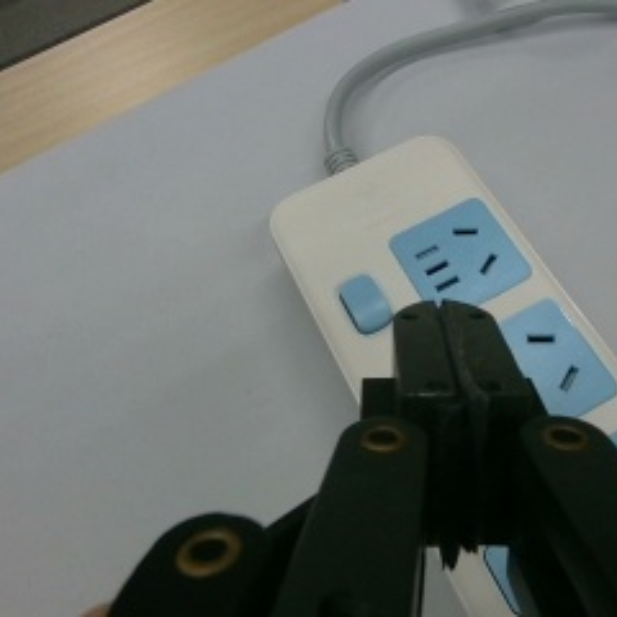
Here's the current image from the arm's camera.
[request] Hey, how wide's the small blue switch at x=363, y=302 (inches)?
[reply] 0.5 inches
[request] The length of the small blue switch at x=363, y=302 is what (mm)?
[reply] 18 millimeters
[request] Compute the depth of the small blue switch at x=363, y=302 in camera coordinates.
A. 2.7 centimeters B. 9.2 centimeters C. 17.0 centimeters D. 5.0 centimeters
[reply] C
